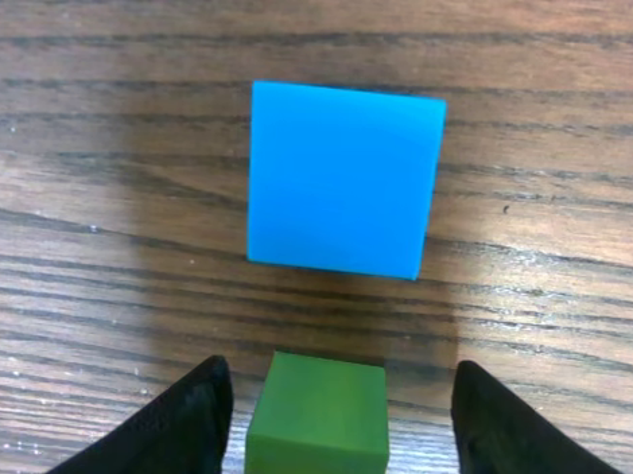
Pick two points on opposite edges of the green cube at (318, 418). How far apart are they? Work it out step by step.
True size ≈ 2.5 cm
Endpoints: (253, 418), (387, 418)
Size in the image = 387 - 253 = 134 px
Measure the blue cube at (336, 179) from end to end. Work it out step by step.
True size ≈ 2.5 cm
Endpoints: (251, 170), (432, 189)
Size in the image = sqrt((432 - 251)^2 + (189 - 170)^2) = 182 px
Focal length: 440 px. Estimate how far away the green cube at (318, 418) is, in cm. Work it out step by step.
Depth = focal length * true size / size in the image = 440 * 2.5 / 134 = 8.2 cm
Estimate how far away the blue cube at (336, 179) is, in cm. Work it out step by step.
Depth = focal length * true size / size in the image = 440 * 2.5 / 182 = 6.0 cm
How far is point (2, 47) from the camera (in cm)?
8.4
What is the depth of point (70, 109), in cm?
8.7
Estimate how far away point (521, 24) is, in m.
0.079
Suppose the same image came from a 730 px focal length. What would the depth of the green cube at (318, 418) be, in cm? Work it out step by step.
Depth = focal length * true size / size in the image = 730 * 2.5 / 134 = 13.6 cm
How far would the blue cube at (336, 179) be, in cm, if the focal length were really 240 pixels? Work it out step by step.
Depth = focal length * true size / size in the image = 240 * 2.5 / 182 = 3.3 cm
